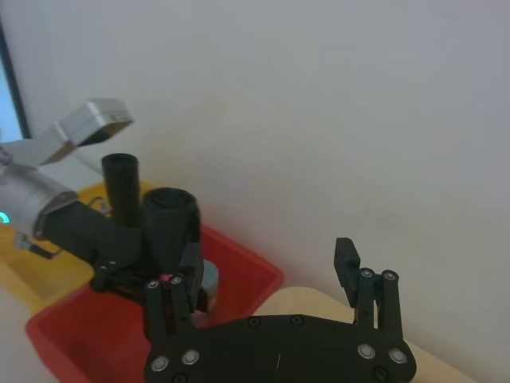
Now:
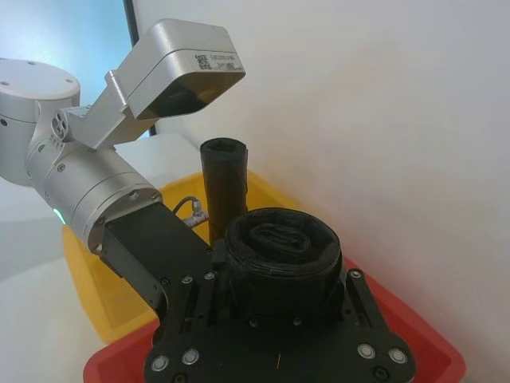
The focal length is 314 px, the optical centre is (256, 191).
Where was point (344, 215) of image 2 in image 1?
[214, 203]
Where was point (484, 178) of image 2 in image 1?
[282, 168]
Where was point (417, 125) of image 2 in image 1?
[247, 140]
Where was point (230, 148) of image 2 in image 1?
[125, 160]
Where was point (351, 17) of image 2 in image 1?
[203, 71]
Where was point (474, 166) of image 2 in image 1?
[277, 162]
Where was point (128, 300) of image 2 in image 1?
[43, 290]
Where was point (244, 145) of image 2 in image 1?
[135, 158]
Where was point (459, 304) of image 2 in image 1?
[283, 246]
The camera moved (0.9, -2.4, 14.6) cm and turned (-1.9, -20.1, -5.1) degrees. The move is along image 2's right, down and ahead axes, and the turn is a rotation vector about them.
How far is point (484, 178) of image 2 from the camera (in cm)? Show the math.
In image 1: (282, 168)
Lens distortion: small
With the camera's turn undone = (282, 168) rotated by (1.9, 20.1, 5.1) degrees = (404, 163)
Disparity in x = 404 - 484 = -80 px
Pixels from centre = 404 - 256 = 148 px
Depth = (focal length · move right - pixels from centre · move ahead) / disparity = (314 · 0.9 - 148 · 14.6) / (-80) = (282.6 - 2160.8) / (-80) = -1878.2 / (-80) = 23.5 cm
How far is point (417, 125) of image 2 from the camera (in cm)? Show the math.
In image 1: (247, 140)
Lens distortion: small
With the camera's turn undone = (247, 140) rotated by (1.9, 20.1, 5.1) degrees = (366, 130)
Disparity in x = 366 - 417 = -51 px
Pixels from centre = 366 - 256 = 110 px
Depth = (focal length · move right - pixels from centre · move ahead) / disparity = (314 · 0.9 - 110 · 14.6) / (-51) = (282.6 - 1606) / (-51) = -1323.4 / (-51) = 25.9 cm
